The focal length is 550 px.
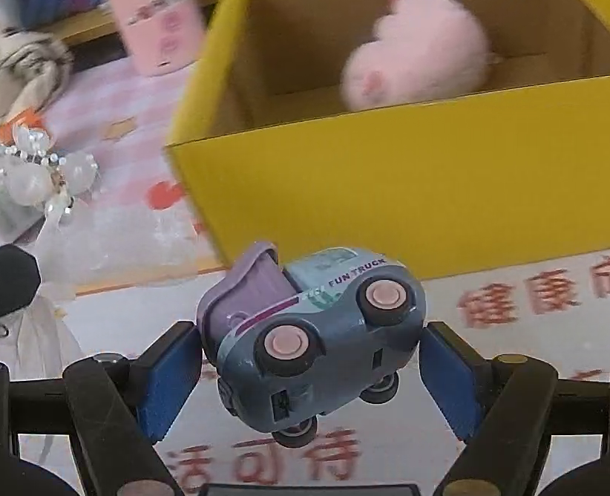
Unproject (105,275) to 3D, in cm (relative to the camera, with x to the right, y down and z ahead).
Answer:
(-14.0, 2.1, 37.3)

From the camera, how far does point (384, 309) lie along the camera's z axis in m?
0.130

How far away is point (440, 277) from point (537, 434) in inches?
9.30

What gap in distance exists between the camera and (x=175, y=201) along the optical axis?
1.334 ft

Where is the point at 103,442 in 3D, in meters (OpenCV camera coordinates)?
(-0.028, 0.027, 0.070)

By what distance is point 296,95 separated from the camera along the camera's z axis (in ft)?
1.456

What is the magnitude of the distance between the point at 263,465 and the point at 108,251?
0.678ft

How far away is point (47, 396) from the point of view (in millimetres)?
87

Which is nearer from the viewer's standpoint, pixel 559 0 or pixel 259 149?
pixel 259 149

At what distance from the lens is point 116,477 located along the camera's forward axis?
2.43 inches

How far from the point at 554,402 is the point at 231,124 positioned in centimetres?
26.5

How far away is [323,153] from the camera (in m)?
0.239

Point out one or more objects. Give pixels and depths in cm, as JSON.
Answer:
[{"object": "toy truck", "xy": [319, 331], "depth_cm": 12.8}]

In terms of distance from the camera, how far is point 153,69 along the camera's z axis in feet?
1.790

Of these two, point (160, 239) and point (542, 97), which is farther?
point (160, 239)

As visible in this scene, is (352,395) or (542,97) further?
(542,97)

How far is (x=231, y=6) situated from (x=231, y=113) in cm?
9.5

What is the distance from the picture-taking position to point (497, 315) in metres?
0.282
